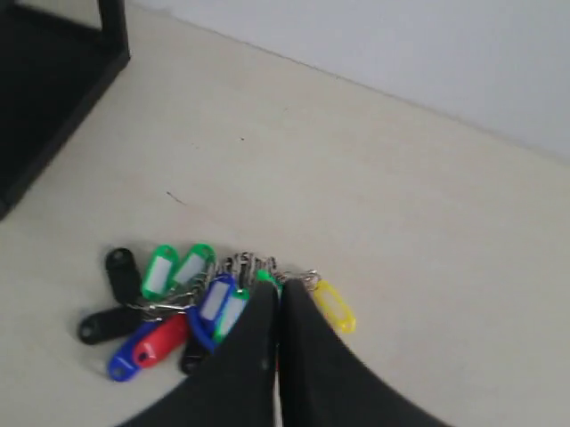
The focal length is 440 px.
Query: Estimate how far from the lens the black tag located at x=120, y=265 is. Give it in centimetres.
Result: 35.1
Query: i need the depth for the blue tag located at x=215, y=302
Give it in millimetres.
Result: 339
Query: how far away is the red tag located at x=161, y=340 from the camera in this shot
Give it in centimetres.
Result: 32.5
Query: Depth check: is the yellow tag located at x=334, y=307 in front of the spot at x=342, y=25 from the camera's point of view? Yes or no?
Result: yes
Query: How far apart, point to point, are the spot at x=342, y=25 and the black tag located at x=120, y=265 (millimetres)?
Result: 341
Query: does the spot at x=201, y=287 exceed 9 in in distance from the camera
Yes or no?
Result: yes
